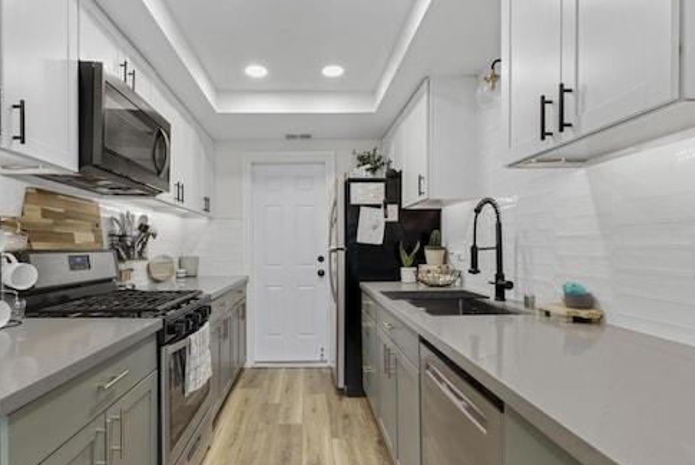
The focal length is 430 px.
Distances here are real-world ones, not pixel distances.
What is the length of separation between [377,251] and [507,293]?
4.02 feet

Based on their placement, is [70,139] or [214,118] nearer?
[70,139]

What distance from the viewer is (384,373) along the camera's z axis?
2448 millimetres

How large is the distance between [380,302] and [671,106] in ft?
5.65

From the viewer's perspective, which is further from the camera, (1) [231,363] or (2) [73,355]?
(1) [231,363]

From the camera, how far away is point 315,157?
434 cm

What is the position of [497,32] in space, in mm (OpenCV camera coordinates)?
(745, -998, 2290)

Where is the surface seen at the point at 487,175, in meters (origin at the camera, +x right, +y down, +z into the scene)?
(0.84, -0.34, 2.72)

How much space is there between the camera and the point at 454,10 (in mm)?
2064

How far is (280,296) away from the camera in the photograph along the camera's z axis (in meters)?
4.31

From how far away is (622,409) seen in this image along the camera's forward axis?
78 cm

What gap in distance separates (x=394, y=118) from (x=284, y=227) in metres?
1.49

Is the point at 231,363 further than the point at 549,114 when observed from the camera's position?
Yes

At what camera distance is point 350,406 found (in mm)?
3193

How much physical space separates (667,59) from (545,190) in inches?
43.2

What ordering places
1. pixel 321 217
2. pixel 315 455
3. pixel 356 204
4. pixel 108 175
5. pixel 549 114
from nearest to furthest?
pixel 549 114 → pixel 108 175 → pixel 315 455 → pixel 356 204 → pixel 321 217

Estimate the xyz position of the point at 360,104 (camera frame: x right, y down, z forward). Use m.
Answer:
(0.09, -1.04, 3.62)

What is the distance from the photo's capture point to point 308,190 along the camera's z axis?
437 cm

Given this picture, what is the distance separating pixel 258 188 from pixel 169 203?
1.52 meters

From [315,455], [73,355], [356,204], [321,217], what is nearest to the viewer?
[73,355]

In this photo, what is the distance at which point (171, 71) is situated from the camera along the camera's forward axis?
263 cm

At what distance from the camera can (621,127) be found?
3.82 feet

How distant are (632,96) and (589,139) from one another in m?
0.25
